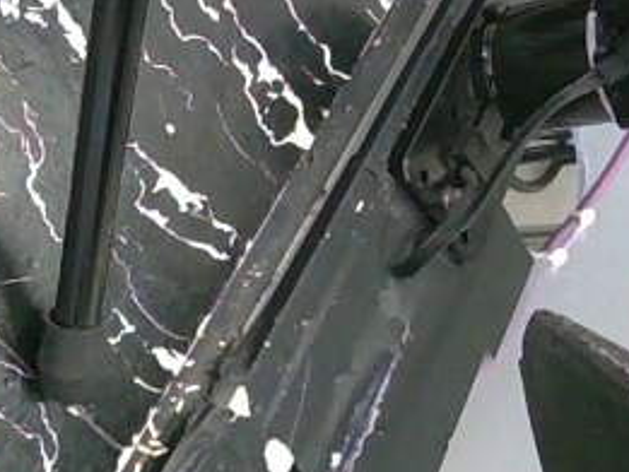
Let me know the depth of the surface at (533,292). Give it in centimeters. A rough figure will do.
The depth is 49 centimeters.
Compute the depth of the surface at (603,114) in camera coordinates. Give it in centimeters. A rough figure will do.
About 43 centimeters from the camera.
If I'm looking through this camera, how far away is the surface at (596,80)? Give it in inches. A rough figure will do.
Somewhere near 16 inches.
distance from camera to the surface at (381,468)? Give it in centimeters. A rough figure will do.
39 centimeters from the camera.
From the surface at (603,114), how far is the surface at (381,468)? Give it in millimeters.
It comes to 183 millimeters.
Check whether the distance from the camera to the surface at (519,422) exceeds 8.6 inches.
yes
